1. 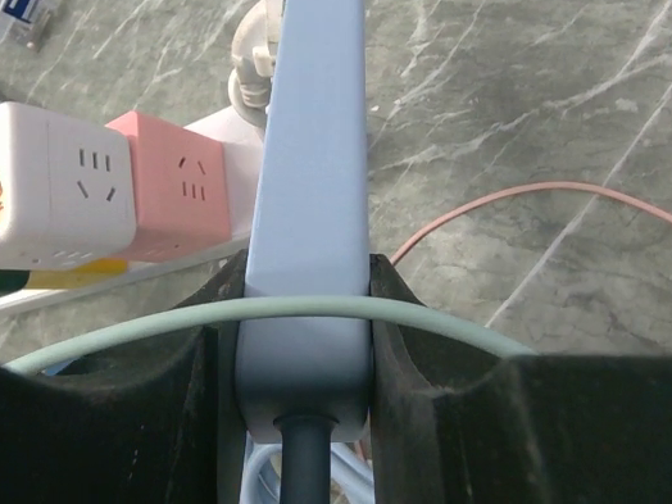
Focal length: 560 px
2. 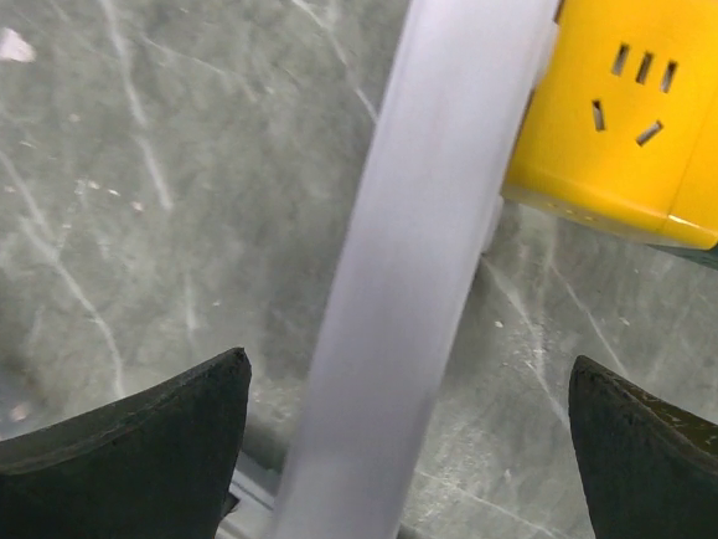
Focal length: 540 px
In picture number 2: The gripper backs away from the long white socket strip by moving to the left.
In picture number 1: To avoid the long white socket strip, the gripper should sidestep right.
